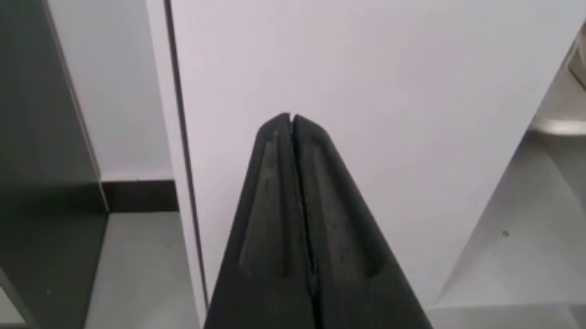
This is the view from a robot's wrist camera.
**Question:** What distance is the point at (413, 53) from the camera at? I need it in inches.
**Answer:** 13.9 inches

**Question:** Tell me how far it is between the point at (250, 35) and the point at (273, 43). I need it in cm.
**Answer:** 1.8 centimetres

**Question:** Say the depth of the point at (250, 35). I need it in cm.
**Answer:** 33.3 centimetres

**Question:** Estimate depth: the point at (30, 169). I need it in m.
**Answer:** 0.539 metres

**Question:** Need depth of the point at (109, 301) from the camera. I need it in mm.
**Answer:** 733 millimetres

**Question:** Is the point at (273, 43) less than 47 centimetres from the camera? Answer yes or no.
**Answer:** yes

